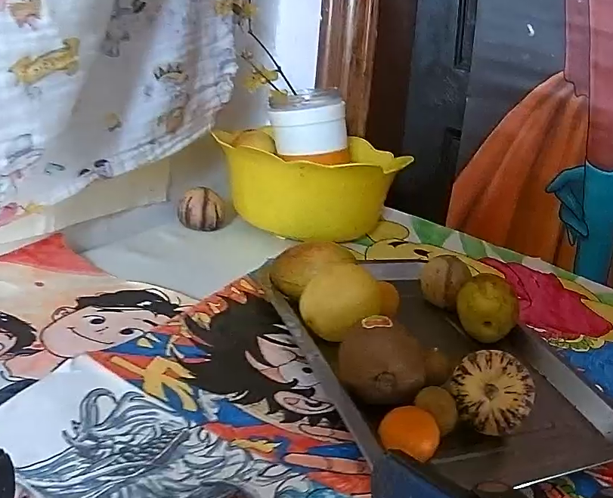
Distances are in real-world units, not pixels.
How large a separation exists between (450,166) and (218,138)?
465 mm

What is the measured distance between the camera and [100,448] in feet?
0.808

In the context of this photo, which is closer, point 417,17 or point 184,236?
point 184,236

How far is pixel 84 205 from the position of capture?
479mm

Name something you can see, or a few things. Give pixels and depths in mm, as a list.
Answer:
- brown kiwi (382,363): 317 mm
- striped melon (493,393): 305 mm
- metal tray (559,399): 370 mm
- yellow bowl (306,199): 558 mm

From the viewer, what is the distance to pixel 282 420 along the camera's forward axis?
30.9cm

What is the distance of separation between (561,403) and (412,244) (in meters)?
0.324

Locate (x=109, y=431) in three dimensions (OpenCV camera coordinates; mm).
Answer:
(-98, 92, 260)

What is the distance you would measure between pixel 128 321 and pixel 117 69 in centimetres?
23.6

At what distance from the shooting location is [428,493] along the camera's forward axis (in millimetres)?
104

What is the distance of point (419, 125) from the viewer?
36.38 inches

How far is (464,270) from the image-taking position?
485 millimetres

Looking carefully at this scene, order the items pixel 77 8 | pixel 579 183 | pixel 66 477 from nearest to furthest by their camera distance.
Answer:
pixel 66 477
pixel 77 8
pixel 579 183

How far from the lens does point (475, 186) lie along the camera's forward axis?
36.01 inches

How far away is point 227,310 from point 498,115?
63.9 cm

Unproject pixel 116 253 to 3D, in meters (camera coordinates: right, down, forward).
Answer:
(-0.179, 0.003, 0.510)

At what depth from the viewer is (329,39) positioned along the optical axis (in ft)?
2.339

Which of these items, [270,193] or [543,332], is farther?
[270,193]
